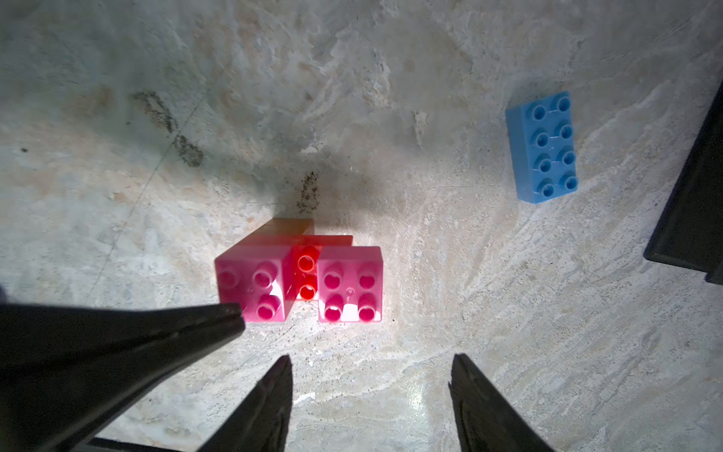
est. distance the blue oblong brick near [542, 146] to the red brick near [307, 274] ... 164 millimetres
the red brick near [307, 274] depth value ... 136 millimetres
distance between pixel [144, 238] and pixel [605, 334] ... 390 millimetres
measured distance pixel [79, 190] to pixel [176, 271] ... 80 millimetres
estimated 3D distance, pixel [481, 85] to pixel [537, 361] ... 227 millimetres
